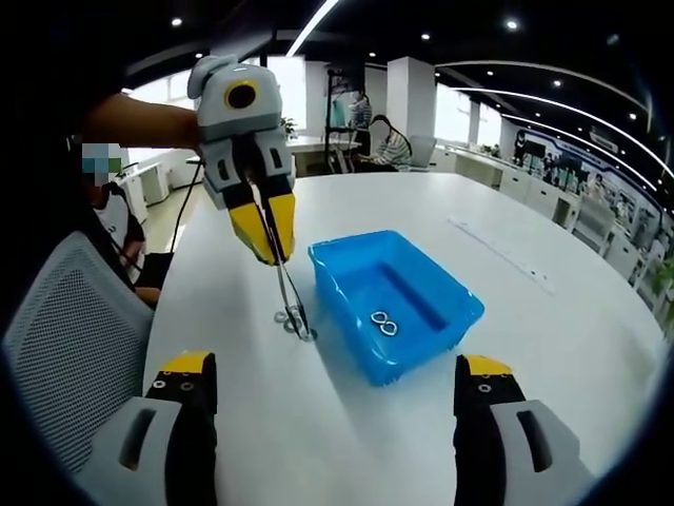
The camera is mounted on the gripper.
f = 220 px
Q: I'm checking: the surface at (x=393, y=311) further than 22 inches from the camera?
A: no
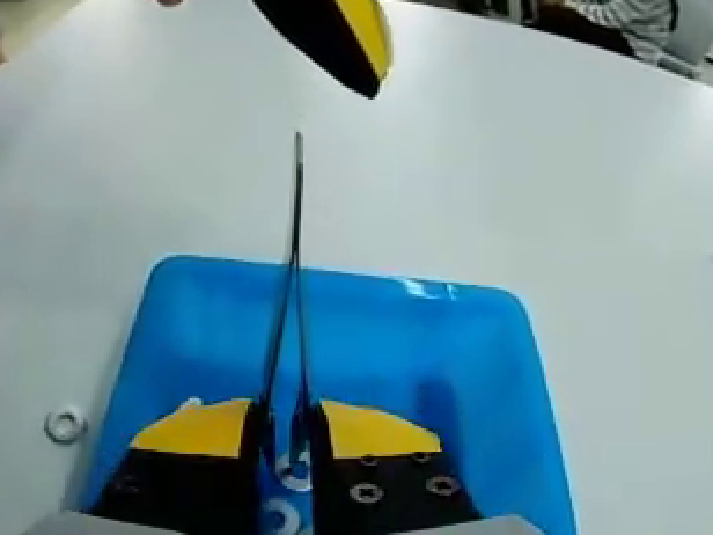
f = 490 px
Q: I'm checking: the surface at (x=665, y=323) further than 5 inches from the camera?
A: yes
